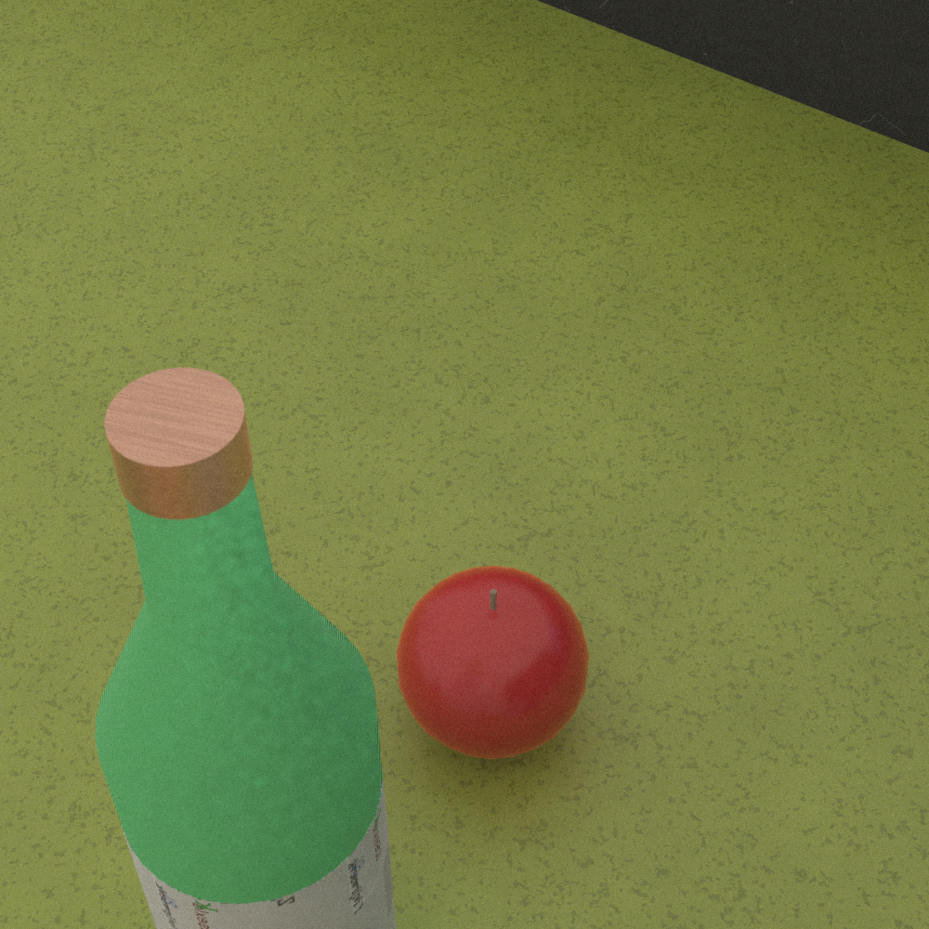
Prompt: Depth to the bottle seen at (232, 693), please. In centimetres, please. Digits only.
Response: 37.0

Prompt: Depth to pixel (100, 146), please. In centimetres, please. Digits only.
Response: 90.1

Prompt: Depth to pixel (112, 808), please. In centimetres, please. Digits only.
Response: 60.2

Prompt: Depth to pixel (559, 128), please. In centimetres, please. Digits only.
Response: 91.1

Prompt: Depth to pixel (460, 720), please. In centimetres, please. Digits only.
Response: 57.6

